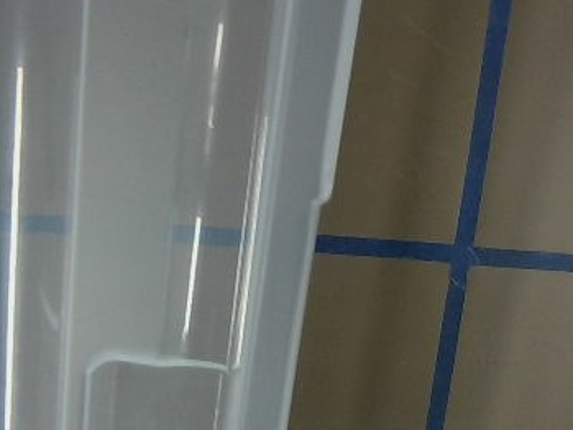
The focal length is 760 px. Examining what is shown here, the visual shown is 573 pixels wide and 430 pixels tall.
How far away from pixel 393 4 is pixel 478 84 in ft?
0.187

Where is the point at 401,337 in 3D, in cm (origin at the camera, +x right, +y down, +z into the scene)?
(6.2, 6.6, 40.7)

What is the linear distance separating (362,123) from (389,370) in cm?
13.6

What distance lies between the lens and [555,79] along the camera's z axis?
0.369 m

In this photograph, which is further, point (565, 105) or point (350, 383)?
point (350, 383)

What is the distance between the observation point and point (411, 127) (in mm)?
376

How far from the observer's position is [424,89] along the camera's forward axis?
37.0cm

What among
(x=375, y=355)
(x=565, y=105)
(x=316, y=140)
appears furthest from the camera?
(x=375, y=355)

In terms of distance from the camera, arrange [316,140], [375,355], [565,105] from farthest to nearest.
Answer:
[375,355], [565,105], [316,140]

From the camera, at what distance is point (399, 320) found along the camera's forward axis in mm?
405

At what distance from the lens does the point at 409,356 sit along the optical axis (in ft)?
1.347

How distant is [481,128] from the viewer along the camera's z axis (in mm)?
376

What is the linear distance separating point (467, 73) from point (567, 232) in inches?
3.94

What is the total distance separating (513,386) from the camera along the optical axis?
0.416 meters

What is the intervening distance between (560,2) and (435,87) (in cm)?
7.0

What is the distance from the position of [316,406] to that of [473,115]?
17.8 cm

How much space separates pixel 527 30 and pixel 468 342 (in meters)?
0.165

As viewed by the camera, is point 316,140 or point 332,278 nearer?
point 316,140

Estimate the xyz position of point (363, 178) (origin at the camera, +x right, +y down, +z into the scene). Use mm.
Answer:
(39, -19, 383)

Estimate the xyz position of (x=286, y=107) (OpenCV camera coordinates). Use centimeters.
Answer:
(0.0, -2.5, 17.9)

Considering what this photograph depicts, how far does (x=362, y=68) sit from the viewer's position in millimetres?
368

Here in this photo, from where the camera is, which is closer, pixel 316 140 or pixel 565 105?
pixel 316 140

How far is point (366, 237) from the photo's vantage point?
15.41 inches
